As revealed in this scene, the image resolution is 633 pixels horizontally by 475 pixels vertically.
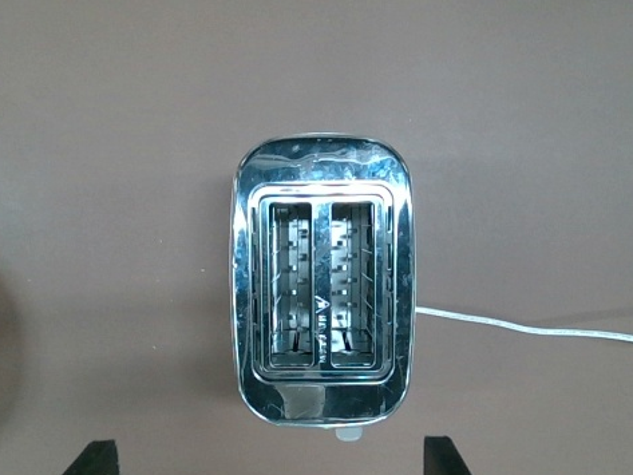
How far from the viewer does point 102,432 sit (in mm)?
615

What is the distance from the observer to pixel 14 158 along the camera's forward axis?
607mm

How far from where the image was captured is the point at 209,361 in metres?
0.614

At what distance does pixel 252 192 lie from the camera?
1.401 feet

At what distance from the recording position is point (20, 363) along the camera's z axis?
0.613 meters

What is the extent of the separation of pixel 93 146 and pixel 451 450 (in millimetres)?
581

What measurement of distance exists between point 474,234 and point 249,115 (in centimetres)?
29.7

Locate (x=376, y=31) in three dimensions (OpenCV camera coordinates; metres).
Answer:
(0.069, -0.237, 0.605)

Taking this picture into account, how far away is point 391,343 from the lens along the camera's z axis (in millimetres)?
441

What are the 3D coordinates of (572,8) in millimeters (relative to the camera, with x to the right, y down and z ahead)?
(292, -262, 605)

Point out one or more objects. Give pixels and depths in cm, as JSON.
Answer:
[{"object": "toaster", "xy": [321, 291], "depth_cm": 43.7}]

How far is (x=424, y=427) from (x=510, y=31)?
1.557ft

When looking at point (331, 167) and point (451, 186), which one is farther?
point (451, 186)

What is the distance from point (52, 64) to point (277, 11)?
0.887ft

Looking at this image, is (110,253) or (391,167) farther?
(110,253)

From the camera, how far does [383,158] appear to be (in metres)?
0.429

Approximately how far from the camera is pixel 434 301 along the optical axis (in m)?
0.612
